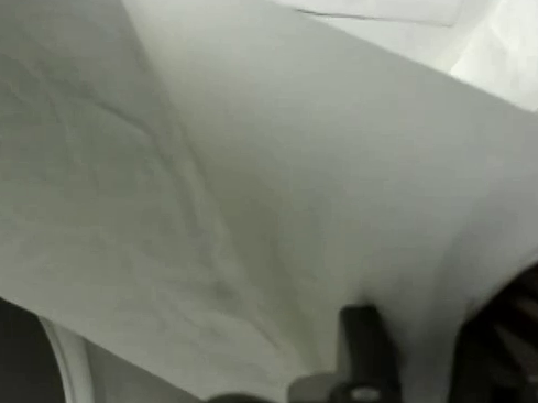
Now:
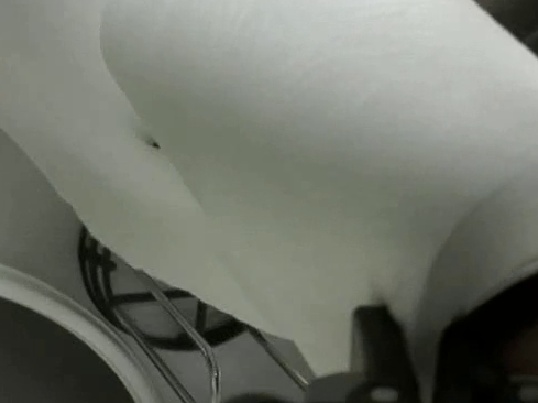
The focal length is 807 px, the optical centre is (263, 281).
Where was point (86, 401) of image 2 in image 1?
out of view
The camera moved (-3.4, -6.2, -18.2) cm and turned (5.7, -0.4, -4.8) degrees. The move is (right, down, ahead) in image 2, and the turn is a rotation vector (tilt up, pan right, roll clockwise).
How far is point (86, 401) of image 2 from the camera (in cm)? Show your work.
In image 1: out of view, so can't triangulate
Estimated depth ~ 59.5 cm
